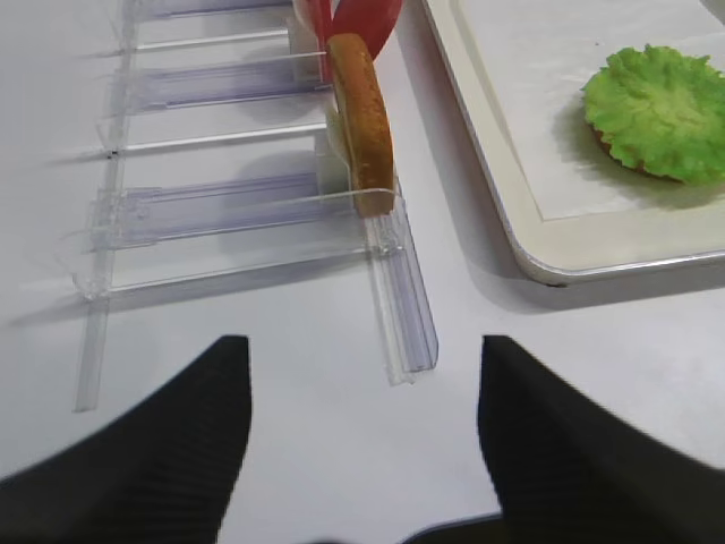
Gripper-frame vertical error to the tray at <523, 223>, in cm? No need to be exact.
4 centimetres down
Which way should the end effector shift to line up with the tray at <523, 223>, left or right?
Right
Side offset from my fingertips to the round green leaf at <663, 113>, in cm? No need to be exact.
19 centimetres to the right
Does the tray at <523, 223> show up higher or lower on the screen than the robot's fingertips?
Higher
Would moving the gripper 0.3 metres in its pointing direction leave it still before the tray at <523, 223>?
No
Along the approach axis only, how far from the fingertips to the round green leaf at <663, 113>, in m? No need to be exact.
Around 0.25 metres
